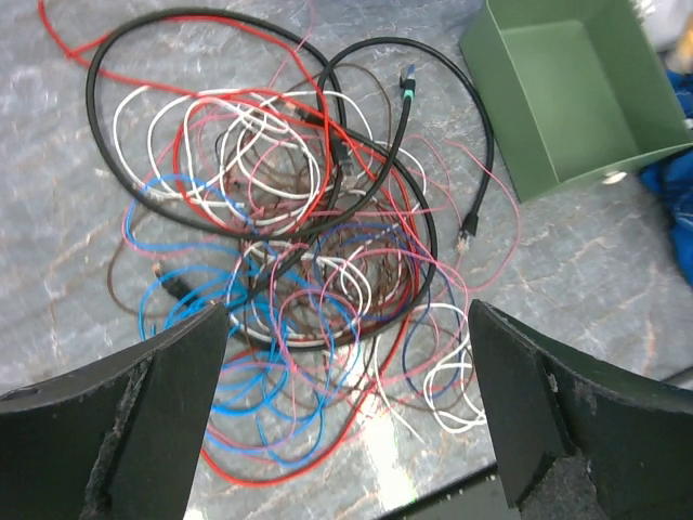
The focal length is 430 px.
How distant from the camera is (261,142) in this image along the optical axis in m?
0.369

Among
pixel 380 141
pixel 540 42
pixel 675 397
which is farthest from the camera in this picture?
pixel 540 42

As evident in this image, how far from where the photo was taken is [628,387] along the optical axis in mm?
76

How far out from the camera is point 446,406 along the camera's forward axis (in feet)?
1.215

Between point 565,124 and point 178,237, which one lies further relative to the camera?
point 565,124

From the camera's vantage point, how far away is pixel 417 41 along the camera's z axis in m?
0.439

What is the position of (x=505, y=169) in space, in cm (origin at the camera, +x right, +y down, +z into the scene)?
(15.7, -9.5, 43.4)

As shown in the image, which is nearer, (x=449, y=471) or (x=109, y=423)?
(x=109, y=423)

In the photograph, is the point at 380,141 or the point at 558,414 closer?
the point at 558,414

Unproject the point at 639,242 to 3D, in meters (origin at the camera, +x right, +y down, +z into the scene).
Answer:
(0.316, -0.021, 0.463)

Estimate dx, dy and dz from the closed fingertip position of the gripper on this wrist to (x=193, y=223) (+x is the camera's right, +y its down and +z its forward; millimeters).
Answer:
(-121, -48, 178)

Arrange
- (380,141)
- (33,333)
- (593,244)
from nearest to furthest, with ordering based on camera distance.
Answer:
1. (33,333)
2. (380,141)
3. (593,244)

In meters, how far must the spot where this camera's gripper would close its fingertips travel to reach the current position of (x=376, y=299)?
0.218

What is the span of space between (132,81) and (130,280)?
0.551 ft

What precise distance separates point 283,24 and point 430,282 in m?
0.282

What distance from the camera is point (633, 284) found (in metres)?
0.449

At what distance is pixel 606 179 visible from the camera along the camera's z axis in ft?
1.396

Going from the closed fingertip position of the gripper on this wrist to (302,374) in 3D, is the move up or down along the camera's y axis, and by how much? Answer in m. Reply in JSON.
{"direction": "down", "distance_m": 0.073}

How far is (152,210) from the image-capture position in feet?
1.063

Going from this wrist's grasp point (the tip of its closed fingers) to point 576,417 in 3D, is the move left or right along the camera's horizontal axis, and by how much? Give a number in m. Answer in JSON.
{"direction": "right", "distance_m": 0.044}

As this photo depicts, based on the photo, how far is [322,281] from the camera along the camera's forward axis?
35.5cm

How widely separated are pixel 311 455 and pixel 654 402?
313 millimetres

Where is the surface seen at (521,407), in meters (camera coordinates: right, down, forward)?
(0.041, 0.036, 0.104)

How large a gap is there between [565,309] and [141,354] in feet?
1.371

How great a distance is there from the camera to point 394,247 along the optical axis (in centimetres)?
38.1

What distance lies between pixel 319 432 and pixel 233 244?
168 millimetres

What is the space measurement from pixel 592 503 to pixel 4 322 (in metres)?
0.370
